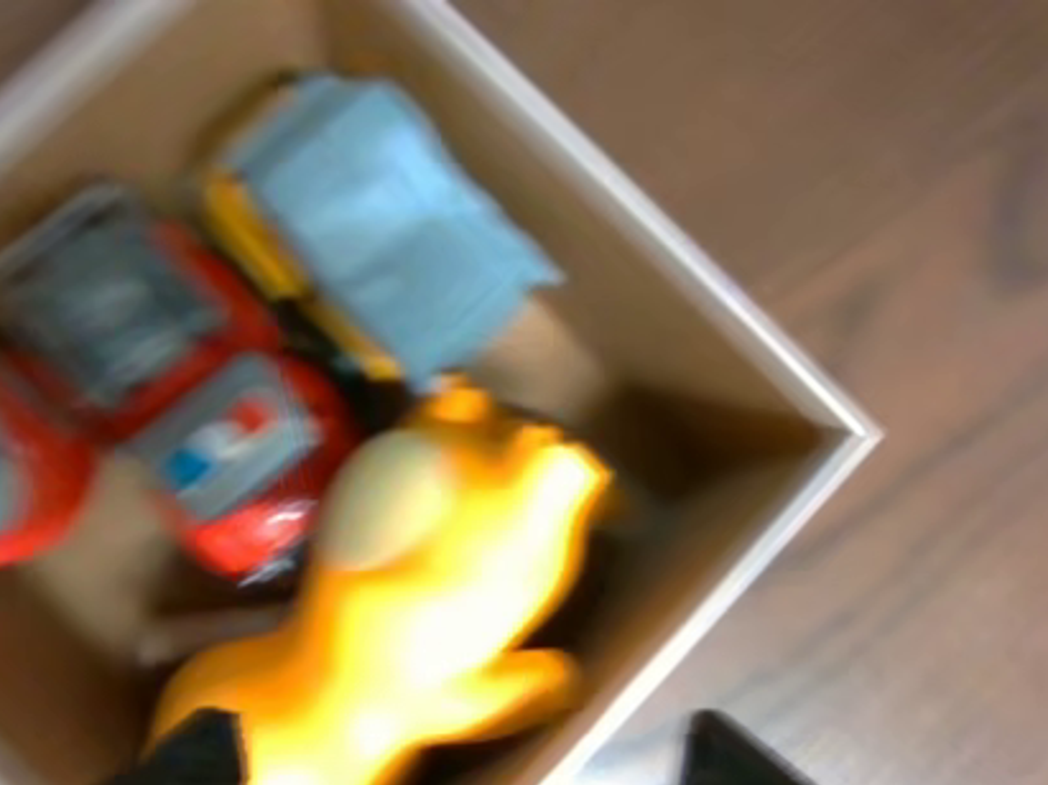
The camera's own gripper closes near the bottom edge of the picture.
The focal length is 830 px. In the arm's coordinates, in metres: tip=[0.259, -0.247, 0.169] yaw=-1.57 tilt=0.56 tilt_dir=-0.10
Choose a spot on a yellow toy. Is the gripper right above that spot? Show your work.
Yellow toy: pixel (393, 674)
Spot straight below the gripper: (414, 649)
Offset right in the image ≈ -0.004 m
Offset up in the image ≈ -0.007 m
Image right, in the arm's axes = (cos(yaw), sin(yaw)) = (cos(-1.57), sin(-1.57)) = (0.001, -1.000)
Image up, in the arm's axes = (-sin(yaw), cos(yaw)) = (1.000, 0.001)
Move = offset right × image right + offset up × image up = -0.004 × (0.001, -1.000) + (-0.007) × (1.000, 0.001) = (-0.007, 0.004) m
Target = tip + move = (0.259, -0.247) + (-0.007, 0.004) = (0.252, -0.243) m
Distance to move = √((-0.007)² + 0.004²) = 0.008 m
Lined up (within 0.02 m)? 0.008 < 0.02, so yes
